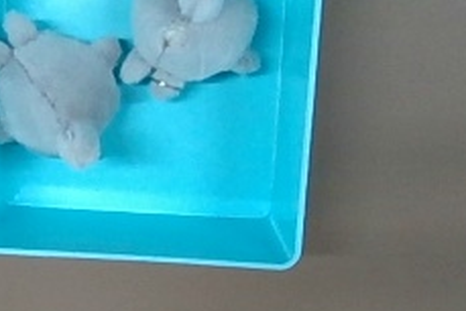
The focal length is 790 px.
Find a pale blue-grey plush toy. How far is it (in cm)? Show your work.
Pixel: (53, 82)
Opposite edges: (28, 147), (60, 36)
Span in the image = √((60 − 28)² + (147 − 36)²) = 116 px
Real span ≈ 8.4 cm
Distance from the camera = focal length × real span / span in the image = 790 × 8.4 / 116 = 57.2 cm
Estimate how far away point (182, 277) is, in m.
0.651
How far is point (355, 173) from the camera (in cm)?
63.0
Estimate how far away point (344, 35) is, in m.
0.613
